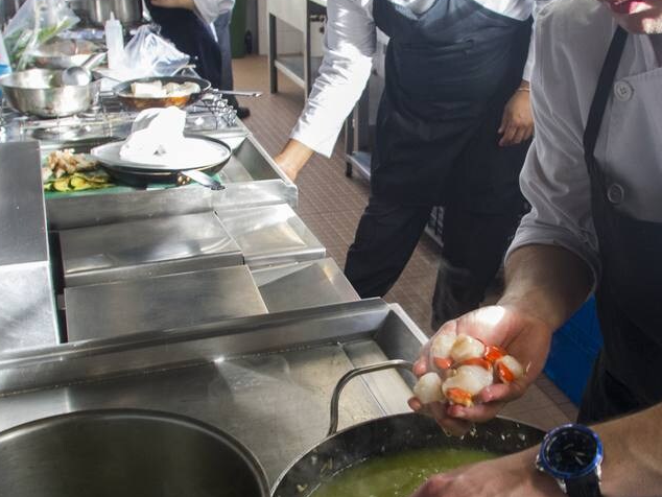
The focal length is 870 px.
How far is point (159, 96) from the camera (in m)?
2.791
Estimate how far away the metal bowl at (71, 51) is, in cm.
336.1
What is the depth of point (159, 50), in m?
3.297
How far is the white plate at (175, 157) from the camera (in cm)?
221.3
